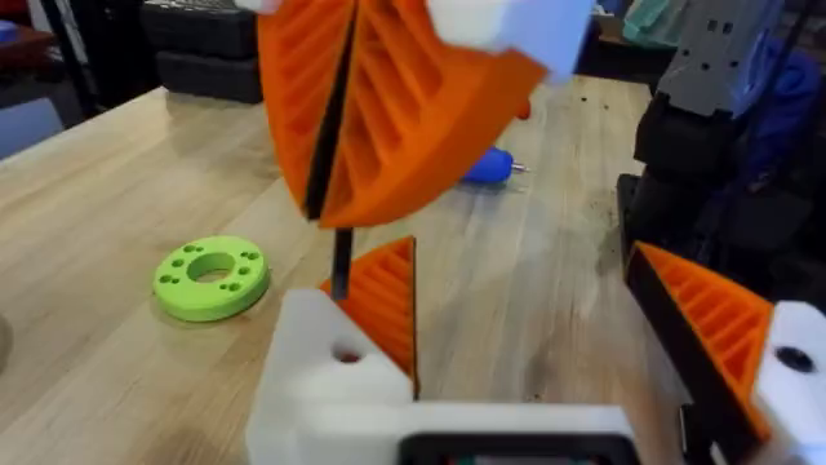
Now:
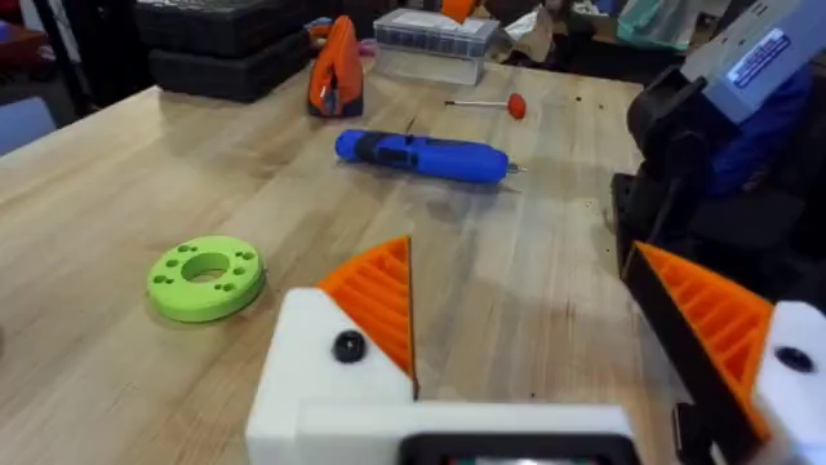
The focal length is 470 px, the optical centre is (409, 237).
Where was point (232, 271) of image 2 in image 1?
[237, 271]
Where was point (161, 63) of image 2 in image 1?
[168, 65]
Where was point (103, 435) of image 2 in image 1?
[110, 433]
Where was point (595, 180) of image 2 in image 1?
[600, 180]
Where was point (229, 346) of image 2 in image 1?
[234, 345]
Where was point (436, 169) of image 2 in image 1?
hidden
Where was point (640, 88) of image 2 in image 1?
[647, 92]
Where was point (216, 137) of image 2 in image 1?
[221, 138]
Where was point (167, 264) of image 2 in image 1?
[172, 263]
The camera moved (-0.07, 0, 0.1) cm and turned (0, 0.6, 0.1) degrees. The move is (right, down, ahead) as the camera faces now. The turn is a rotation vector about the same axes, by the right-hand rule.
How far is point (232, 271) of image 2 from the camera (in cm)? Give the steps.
Match in image 1: (237, 271)
Lens distortion: small
With the camera's turn undone = (237, 271) rotated by (0, -0.6, -0.1) degrees = (231, 271)
Disparity in x = 231 - 232 = -1 px, too small to triangulate
Estimated depth ≈ 38.5 cm
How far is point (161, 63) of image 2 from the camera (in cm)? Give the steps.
Match in image 1: (168, 65)
Lens distortion: small
With the camera's turn undone = (168, 65) rotated by (0, -0.6, -0.1) degrees = (161, 64)
Disparity in y = 64 - 63 = 1 px, too small to triangulate
Estimated depth ≈ 69.8 cm
